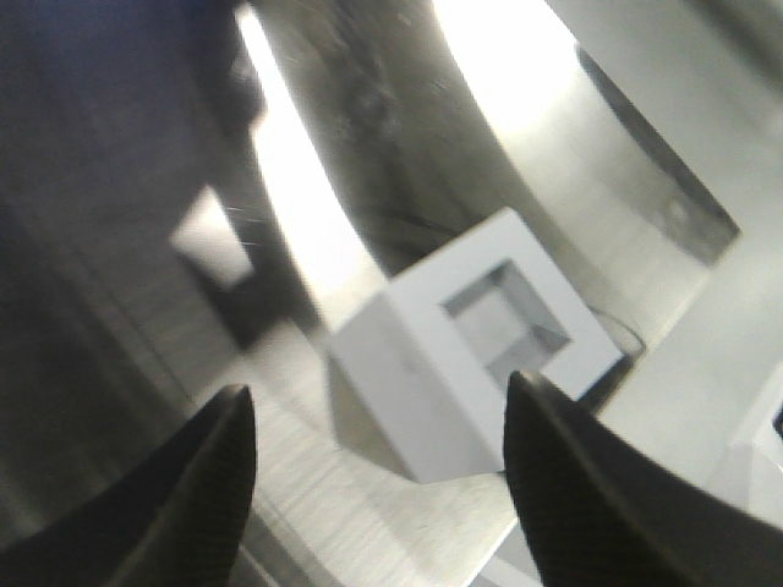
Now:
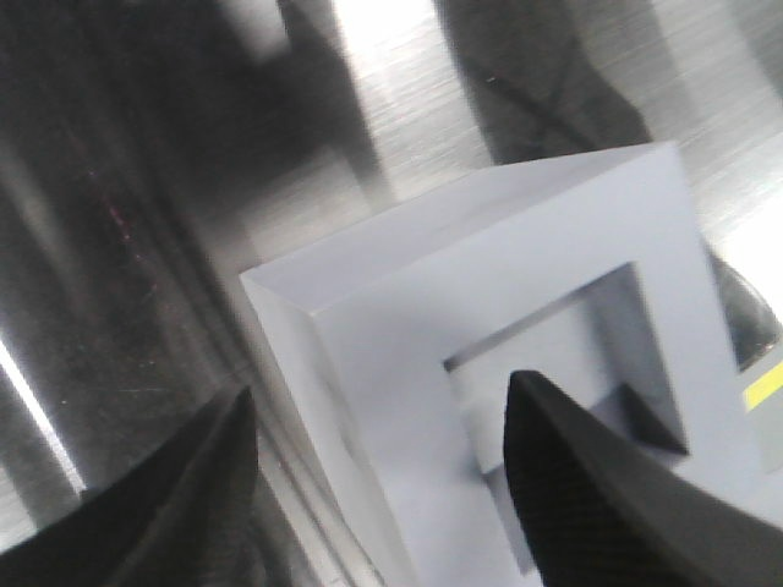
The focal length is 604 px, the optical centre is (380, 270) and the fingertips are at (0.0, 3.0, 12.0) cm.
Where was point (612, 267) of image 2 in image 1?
[502, 260]
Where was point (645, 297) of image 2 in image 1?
[524, 274]
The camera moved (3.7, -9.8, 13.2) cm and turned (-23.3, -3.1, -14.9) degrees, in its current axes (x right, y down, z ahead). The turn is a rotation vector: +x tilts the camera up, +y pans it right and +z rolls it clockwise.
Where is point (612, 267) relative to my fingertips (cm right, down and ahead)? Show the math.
Match in image 1: (502, 260)
Lens distortion: small
Without the rotation = (502, 260) rotated by (23.3, 3.1, 14.9) degrees = (581, 41)
Disparity in y = 41 − 267 = -226 px
Pixels from centre = 41 − 270 = -229 px
Depth = (focal length × move down − pixels from centre × move ahead) / disparity = (604 × (-9.8) − (-229) × 13.2) / (-226) = (-5919.2 − (-3022.8)) / (-226) = -2896.4 / (-226) = 12.8 cm
Right of the camera = (x − centre x) × depth / focal length = (612 − 380) × 12.8 / 604 = 4.9 cm
Down from the camera = (y − centre y) × depth / focal length = (267 − 270) × 12.8 / 604 = -0.1 cm
From the fingertips = (right, down, depth) − fingertips = (4.9, -0.1, 12.8) − (0.0, 3.0, 12.0) = (4.9, -3.1, 0.8) cm
If I closed now, would that point be between the fingertips? no
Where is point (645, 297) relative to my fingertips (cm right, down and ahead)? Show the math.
Match in image 1: (524, 274)
Lens distortion: small
Without the rotation = (524, 274) rotated by (23.3, 3.1, 14.9) degrees = (598, 63)
Disparity in y = 63 − 297 = -234 px
Pixels from centre = 63 − 270 = -207 px
Depth = (focal length × move down − pixels from centre × move ahead) / disparity = (604 × (-9.8) − (-207) × 13.2) / (-234) = (-5919.2 − (-2732.4)) / (-234) = -3186.8 / (-234) = 13.6 cm
Right of the camera = (x − centre x) × depth / focal length = (645 − 380) × 13.6 / 604 = 6.0 cm
Down from the camera = (y − centre y) × depth / focal length = (297 − 270) × 13.6 / 604 = 0.6 cm
From the fingertips = (right, down, depth) − fingertips = (6.0, 0.6, 13.6) − (0.0, 3.0, 12.0) = (6.0, -2.4, 1.6) cm
If I closed now, would that point be between the fingertips? no
